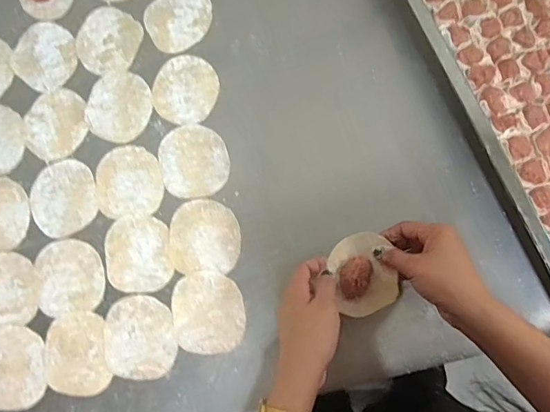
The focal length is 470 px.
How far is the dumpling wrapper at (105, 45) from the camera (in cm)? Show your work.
Edge pixels: (108, 6), (108, 74)
True size ≈ 8.2 cm
Apparent size = 74 - 6 = 68 px
Distance from the camera = focal length * true size / apparent size = 470 * 8.2 / 68 = 56.7 cm
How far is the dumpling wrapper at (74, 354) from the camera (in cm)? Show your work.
Edge pixels: (80, 311), (80, 397)
True size ≈ 9.2 cm
Apparent size = 397 - 311 = 86 px
Distance from the camera = focal length * true size / apparent size = 470 * 9.2 / 86 = 50.3 cm
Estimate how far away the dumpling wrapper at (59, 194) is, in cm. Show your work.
Edge pixels: (64, 160), (64, 238)
True size ≈ 8.9 cm
Apparent size = 238 - 160 = 78 px
Distance from the camera = focal length * true size / apparent size = 470 * 8.9 / 78 = 53.6 cm
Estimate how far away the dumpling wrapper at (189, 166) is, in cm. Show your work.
Edge pixels: (195, 124), (195, 199)
True size ≈ 8.5 cm
Apparent size = 199 - 124 = 75 px
Distance from the camera = focal length * true size / apparent size = 470 * 8.5 / 75 = 53.3 cm
